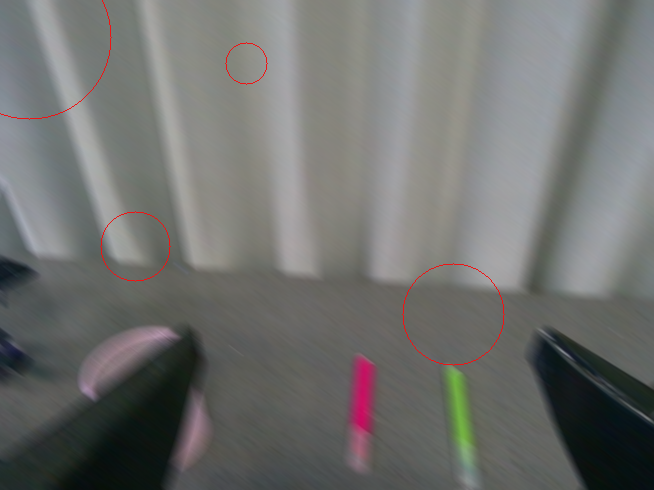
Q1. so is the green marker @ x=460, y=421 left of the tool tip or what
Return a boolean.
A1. false

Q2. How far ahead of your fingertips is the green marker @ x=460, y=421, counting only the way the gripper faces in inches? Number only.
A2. 7.3

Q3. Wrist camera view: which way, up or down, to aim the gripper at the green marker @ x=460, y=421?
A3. down

